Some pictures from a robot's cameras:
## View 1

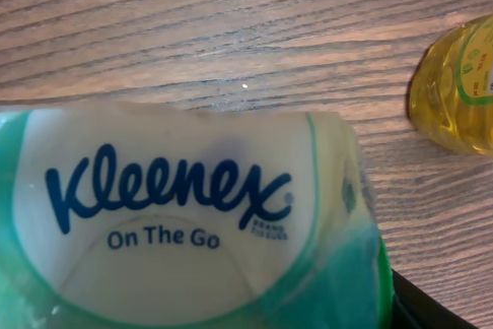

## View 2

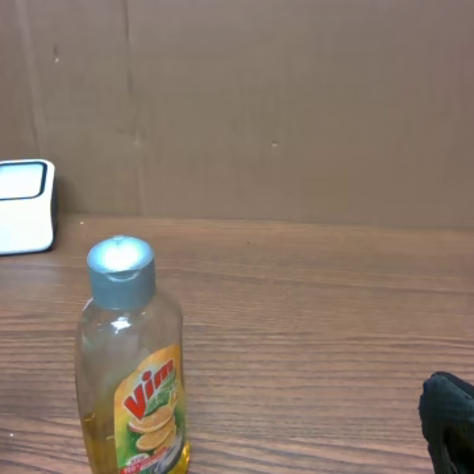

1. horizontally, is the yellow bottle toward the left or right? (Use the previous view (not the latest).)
right
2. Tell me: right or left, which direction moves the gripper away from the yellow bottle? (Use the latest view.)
right
